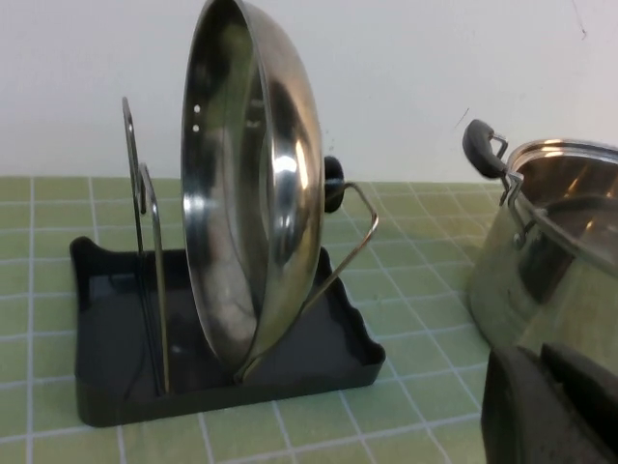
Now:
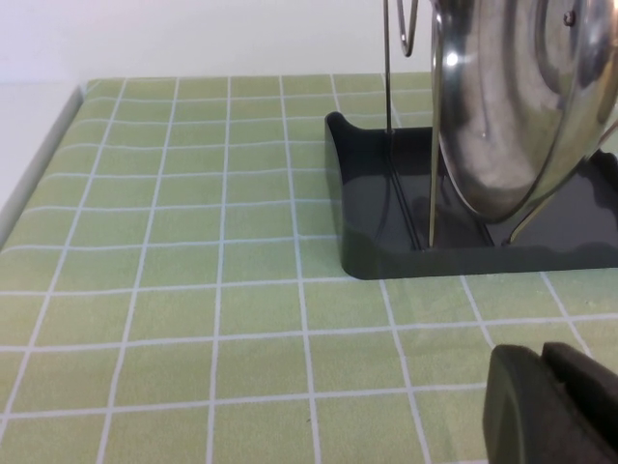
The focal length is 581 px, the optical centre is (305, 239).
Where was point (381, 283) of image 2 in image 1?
[119, 430]
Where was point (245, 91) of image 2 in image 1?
out of view
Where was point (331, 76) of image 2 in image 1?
[90, 180]
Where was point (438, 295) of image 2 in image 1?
[176, 438]
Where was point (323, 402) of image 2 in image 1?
out of view
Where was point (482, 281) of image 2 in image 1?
[219, 417]
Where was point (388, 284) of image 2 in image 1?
[126, 430]
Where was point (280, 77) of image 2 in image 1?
[32, 179]
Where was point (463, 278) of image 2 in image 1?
[201, 416]
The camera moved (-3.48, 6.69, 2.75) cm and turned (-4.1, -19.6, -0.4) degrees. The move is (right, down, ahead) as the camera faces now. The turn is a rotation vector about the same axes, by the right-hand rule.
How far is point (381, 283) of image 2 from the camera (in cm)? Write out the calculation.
In image 1: (119, 430)
Lens distortion: small
Corrected for the turn = (119, 430) rotated by (4.1, 19.6, 0.4) degrees = (324, 376)
Disparity in y = 376 - 283 = 93 px
Pixels from centre = 376 - 239 = 137 px
Depth = (focal length · move down - pixels from centre · move ahead) / disparity = (581 · 6.69 - 137 · 2.75) / 93 = (3886.89 - 376.75) / 93 = 3510.14 / 93 = 37.7 cm
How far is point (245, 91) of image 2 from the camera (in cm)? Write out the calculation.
In image 1: out of view, so can't triangulate
Depth ≈ 61.7 cm
